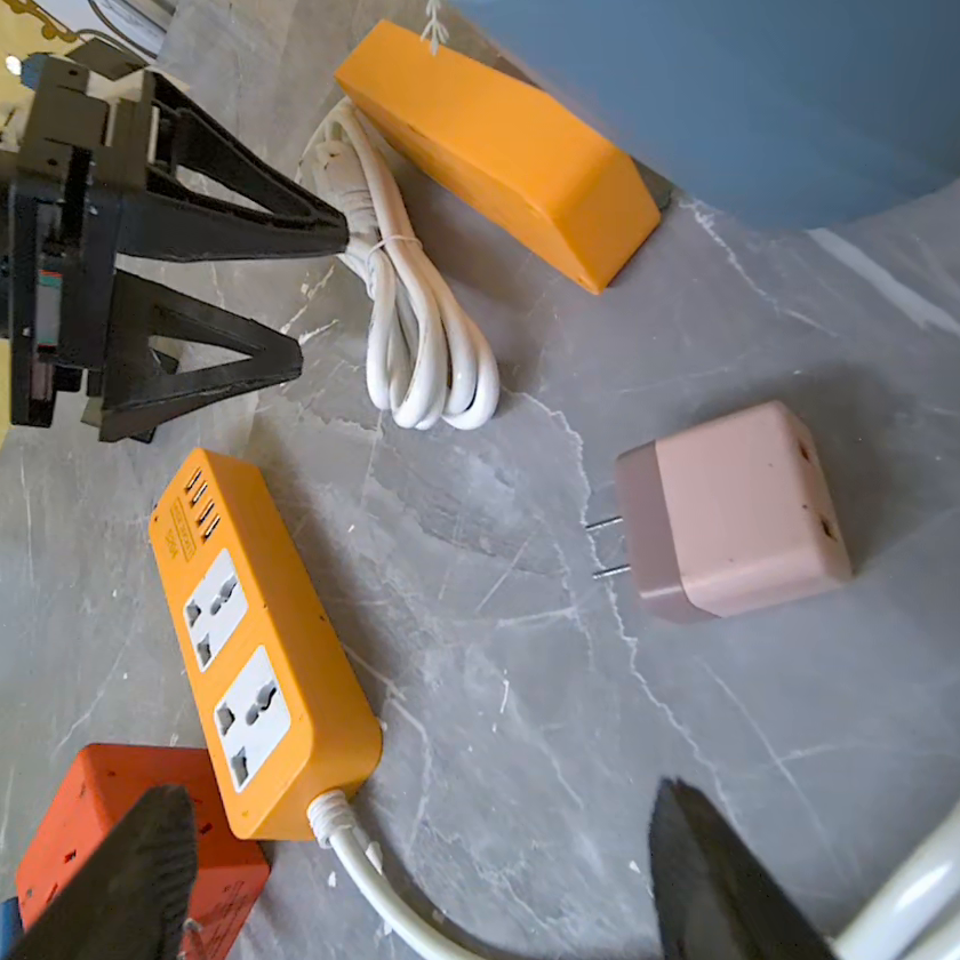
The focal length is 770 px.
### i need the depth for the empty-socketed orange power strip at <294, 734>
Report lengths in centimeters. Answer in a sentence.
Relative to the camera, the empty-socketed orange power strip at <294, 734> sits at a depth of 25 cm.

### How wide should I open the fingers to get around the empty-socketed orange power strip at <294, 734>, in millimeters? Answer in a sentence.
From the image, the width of the empty-socketed orange power strip at <294, 734> is estimated at 60 mm.

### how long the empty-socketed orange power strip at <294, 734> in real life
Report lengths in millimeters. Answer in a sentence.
End to end, the empty-socketed orange power strip at <294, 734> spans about 148 mm.

